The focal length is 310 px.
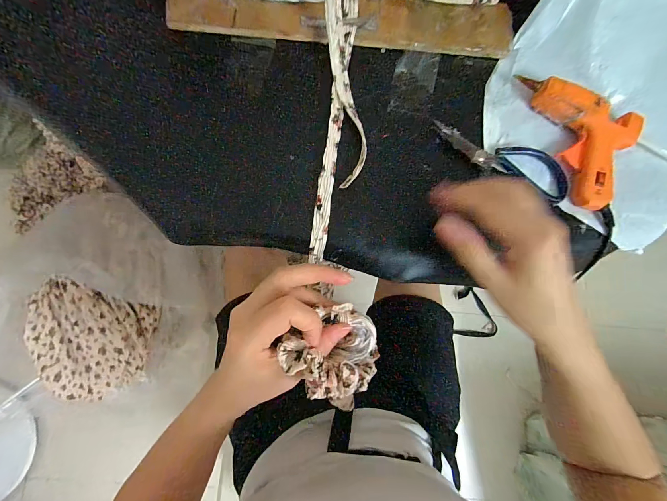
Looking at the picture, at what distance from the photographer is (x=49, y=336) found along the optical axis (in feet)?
2.109

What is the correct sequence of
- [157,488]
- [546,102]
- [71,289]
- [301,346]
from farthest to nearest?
1. [71,289]
2. [546,102]
3. [157,488]
4. [301,346]

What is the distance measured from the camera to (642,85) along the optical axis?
0.343m

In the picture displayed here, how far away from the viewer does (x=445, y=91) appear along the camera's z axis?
338mm

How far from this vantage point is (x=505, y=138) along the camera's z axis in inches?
13.46

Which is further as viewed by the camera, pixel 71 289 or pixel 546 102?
pixel 71 289

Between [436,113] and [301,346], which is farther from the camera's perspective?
[436,113]

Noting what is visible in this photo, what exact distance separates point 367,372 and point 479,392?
3.361ft

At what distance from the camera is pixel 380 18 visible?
1.088 feet

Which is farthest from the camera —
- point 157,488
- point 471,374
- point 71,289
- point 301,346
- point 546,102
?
point 471,374

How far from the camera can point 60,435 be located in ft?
3.114

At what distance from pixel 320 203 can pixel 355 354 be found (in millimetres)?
150

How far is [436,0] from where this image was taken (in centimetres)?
33.2

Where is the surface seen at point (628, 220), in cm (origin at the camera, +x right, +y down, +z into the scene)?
(34.6, -3.5, 36.7)

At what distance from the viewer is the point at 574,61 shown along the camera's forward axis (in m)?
0.342

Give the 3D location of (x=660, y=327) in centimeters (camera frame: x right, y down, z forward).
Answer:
(133.0, 31.5, 127.4)

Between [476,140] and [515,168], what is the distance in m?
0.050

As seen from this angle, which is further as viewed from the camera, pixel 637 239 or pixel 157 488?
pixel 637 239

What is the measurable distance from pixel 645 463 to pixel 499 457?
0.910 metres

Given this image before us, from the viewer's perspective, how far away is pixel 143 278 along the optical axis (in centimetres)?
65.7

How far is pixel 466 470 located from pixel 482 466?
0.062 metres

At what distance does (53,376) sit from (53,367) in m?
0.019

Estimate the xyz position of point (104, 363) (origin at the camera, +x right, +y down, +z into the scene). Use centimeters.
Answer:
(-51.5, 25.4, 69.4)
